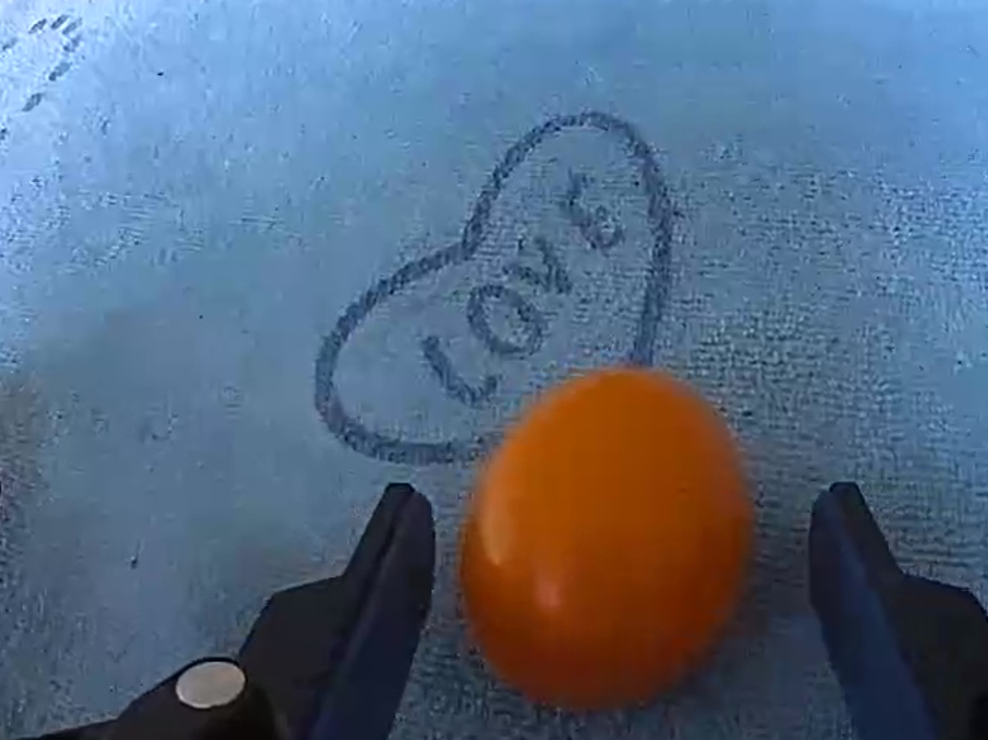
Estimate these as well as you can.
1. Please state whether the orange tomato at x=608, y=536 is down or up from the blue towel at x=775, y=14 in the image frame.
(A) up (B) down
(B)
2. Does the orange tomato at x=608, y=536 lie farther from the camera than the blue towel at x=775, y=14, or closer to it?
(A) farther (B) closer
(B)
3. To get to the orange tomato at x=608, y=536 in this view, which way must the blue towel at x=775, y=14 slide, left or right?
(A) left (B) right
(A)
4. With the gripper fingers opening to 0.6 inches, is the orange tomato at x=608, y=536 too wide to fit between them?
(A) Yes (B) No
(A)
